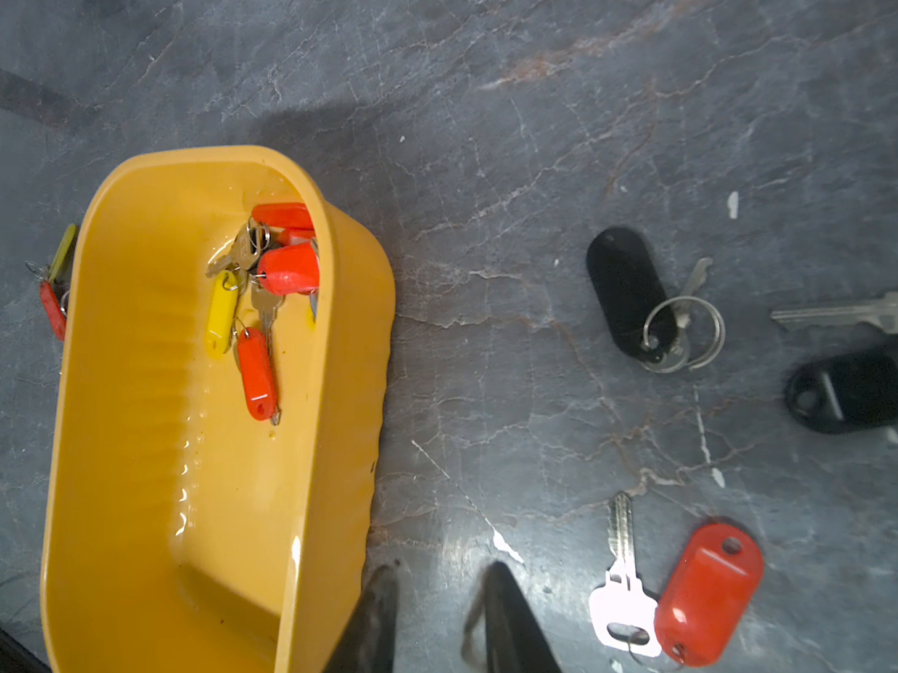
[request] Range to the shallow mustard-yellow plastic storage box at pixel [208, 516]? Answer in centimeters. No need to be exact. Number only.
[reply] 25
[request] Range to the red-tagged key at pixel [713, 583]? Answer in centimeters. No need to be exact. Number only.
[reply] 14
